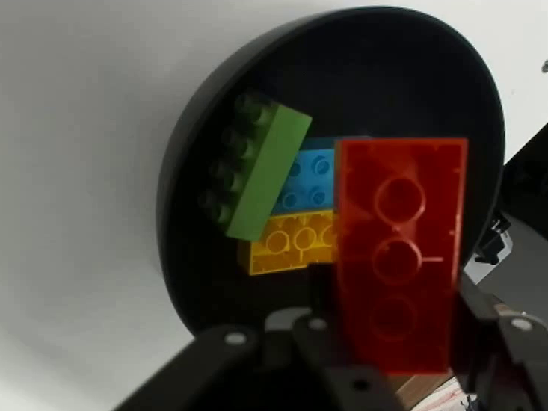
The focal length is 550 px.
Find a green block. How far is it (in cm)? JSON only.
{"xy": [265, 134], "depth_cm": 22.4}
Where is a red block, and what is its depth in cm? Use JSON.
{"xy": [401, 175], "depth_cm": 14.2}
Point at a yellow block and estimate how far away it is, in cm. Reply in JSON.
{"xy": [294, 244], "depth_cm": 27.5}
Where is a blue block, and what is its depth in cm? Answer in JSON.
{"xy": [308, 187], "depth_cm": 26.2}
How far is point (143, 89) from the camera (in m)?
0.238
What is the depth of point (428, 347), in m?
0.150
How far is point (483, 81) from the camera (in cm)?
23.9
